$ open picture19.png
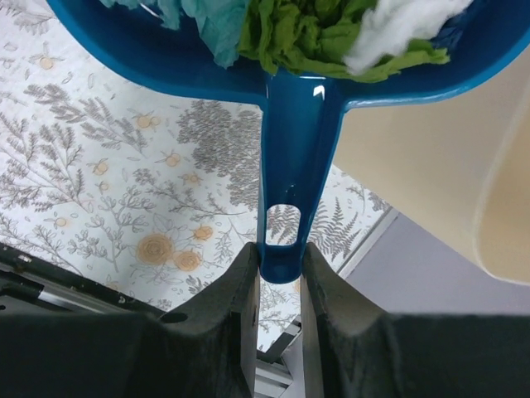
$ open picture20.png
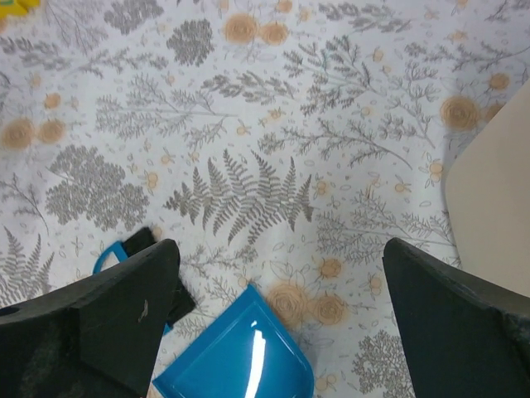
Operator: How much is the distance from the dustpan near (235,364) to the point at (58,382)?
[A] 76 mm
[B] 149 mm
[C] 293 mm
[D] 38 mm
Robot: C
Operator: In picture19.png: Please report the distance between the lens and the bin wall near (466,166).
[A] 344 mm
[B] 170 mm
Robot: B
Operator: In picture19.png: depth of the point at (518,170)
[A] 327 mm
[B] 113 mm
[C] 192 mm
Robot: A
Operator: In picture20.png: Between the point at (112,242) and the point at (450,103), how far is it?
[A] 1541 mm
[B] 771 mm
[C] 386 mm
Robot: C
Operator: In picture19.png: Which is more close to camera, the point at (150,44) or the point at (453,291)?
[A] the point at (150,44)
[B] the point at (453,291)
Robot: A
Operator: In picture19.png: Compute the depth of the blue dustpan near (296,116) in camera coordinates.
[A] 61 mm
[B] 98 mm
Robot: B
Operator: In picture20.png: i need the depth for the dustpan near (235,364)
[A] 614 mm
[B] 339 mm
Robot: B
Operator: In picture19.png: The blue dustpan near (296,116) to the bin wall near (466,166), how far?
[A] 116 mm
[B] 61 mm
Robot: A
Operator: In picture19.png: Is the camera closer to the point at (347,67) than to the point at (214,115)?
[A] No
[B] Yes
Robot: B
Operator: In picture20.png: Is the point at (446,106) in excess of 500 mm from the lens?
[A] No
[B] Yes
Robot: A
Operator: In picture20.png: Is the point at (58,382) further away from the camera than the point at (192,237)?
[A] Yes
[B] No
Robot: B
